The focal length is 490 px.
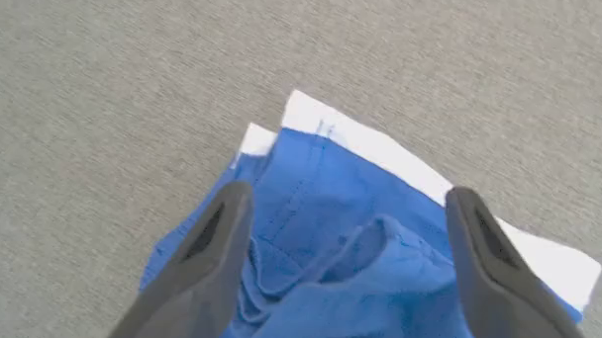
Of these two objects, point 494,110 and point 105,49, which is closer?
point 494,110

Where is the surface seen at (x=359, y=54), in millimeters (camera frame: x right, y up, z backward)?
(31, 61, -255)

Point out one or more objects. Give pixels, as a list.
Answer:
- garment (340, 321)

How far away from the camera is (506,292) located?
0.077m

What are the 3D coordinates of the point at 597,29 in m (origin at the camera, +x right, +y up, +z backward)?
(0.160, 0.076, -0.250)

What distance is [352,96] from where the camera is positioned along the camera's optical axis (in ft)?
0.814

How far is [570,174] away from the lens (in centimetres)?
22.7

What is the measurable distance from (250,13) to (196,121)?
6.8 cm

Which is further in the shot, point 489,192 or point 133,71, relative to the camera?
point 133,71

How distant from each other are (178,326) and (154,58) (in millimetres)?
217

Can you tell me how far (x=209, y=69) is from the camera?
0.852 ft

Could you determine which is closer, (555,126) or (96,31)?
(555,126)

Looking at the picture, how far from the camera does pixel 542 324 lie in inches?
2.80

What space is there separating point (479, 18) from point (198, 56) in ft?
0.502

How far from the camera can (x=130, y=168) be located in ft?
0.823

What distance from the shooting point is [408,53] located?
9.96 inches

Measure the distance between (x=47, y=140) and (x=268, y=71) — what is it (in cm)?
12.1

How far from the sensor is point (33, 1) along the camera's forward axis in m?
0.284
